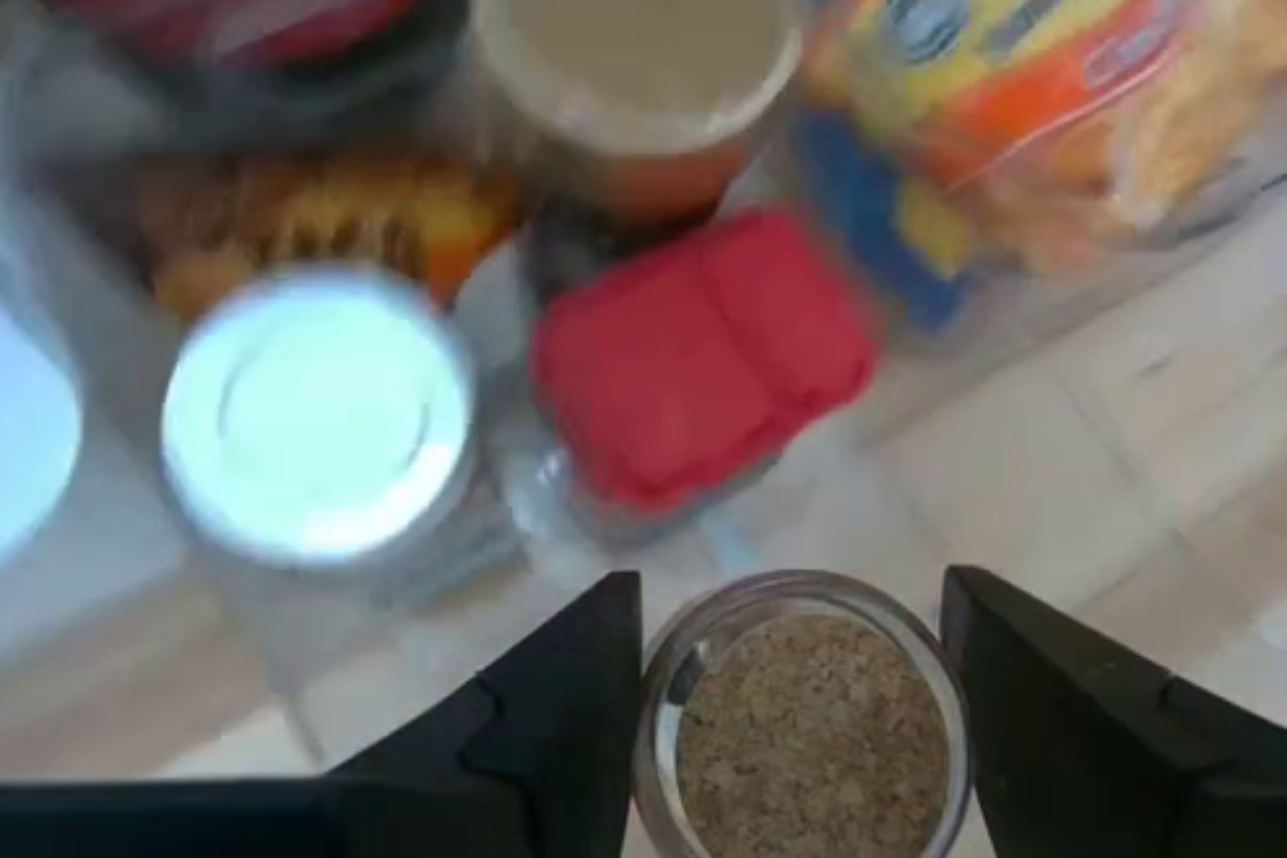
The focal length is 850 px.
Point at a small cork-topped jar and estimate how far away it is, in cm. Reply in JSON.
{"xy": [804, 768], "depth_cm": 8.9}
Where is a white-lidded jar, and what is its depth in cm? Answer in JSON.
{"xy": [323, 388], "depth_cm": 13.0}
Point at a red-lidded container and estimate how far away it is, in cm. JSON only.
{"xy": [705, 349], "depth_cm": 17.1}
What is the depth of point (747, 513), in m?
0.254
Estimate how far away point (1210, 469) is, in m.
0.288
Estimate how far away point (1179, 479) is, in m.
0.285
